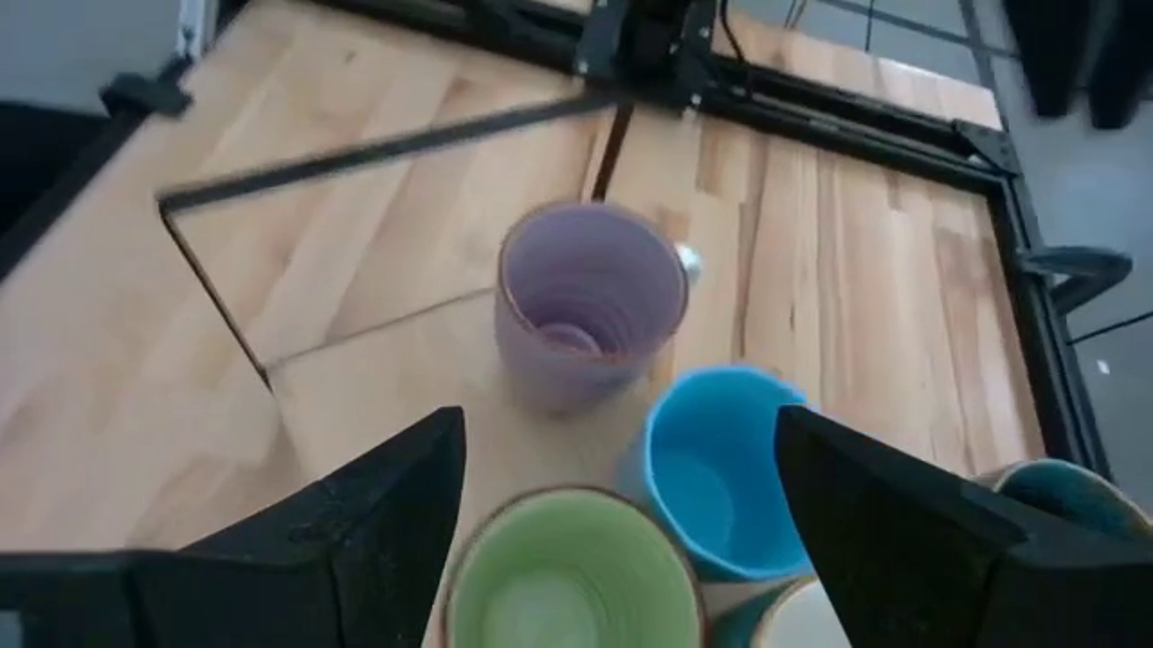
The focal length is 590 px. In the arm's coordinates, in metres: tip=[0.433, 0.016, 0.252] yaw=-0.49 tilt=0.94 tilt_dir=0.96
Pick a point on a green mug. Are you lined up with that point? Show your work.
Green mug: at (570, 576)
Spot straight below the gripper: (518, 595)
Gap right in the picture: about 0.024 m
Gap up in the picture: about 0.008 m
Picture right, in the arm's axes = (cos(yaw), sin(yaw)) = (cos(-0.49), sin(-0.49)) = (0.882, -0.471)
Picture up, in the arm's axes = (-sin(yaw), cos(yaw)) = (0.471, 0.882)
Move = gap right * picture right + gap up * picture up = 0.024 * (0.882, -0.471) + 0.008 * (0.471, 0.882) = (0.025, -0.004) m
Target = tip + move = (0.433, 0.016) + (0.025, -0.004) = (0.458, 0.012) m
Distance to move = sqrt(0.025^2 + (-0.004)^2) = 0.025 m
Lined up (within 0.02 m)? 0.025 >= 0.02, so no
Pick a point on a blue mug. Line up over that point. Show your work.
Blue mug: at (698, 468)
Spot straight below the gripper: (518, 595)
Gap right in the picture: about 0.097 m
Gap up in the picture: about 0.067 m
Picture right, in the arm's axes = (cos(yaw), sin(yaw)) = (cos(-0.49), sin(-0.49)) = (0.882, -0.471)
Picture up, in the arm's axes = (-sin(yaw), cos(yaw)) = (0.471, 0.882)
Move = gap right * picture right + gap up * picture up = 0.097 * (0.882, -0.471) + 0.067 * (0.471, 0.882) = (0.117, 0.013) m
Target = tip + move = (0.433, 0.016) + (0.117, 0.013) = (0.550, 0.029) m
Distance to move = sqrt(0.117^2 + 0.013^2) = 0.118 m
Lined up to begin with (within 0.02 m)? 0.118 >= 0.02, so no
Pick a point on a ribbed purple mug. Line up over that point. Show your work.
Ribbed purple mug: at (595, 278)
Spot straight below the gripper: (518, 595)
Gap right in the picture: about 0.027 m
Gap up in the picture: about 0.151 m
Picture right, in the arm's axes = (cos(yaw), sin(yaw)) = (cos(-0.49), sin(-0.49)) = (0.882, -0.471)
Picture up, in the arm's axes = (-sin(yaw), cos(yaw)) = (0.471, 0.882)
Move = gap right * picture right + gap up * picture up = 0.027 * (0.882, -0.471) + 0.151 * (0.471, 0.882) = (0.095, 0.120) m
Target = tip + move = (0.433, 0.016) + (0.095, 0.120) = (0.528, 0.136) m
Distance to move = sqrt(0.095^2 + 0.120^2) = 0.153 m
Lined up to begin with (within 0.02 m)? 0.153 >= 0.02, so no
